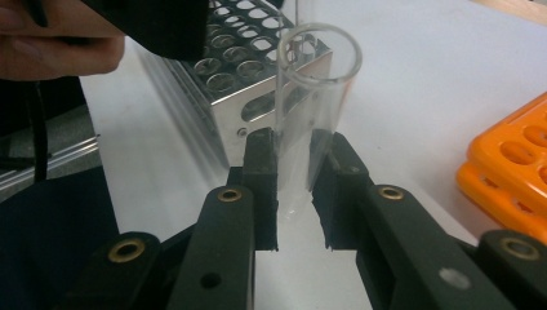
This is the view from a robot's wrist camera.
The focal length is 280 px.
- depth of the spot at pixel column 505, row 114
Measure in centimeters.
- 24.9 cm
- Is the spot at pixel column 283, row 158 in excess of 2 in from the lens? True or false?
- true
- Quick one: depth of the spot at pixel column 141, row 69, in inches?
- 13.5 in
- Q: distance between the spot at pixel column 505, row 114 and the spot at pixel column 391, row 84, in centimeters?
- 10.1 cm
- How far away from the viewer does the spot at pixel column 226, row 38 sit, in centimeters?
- 22.6 cm
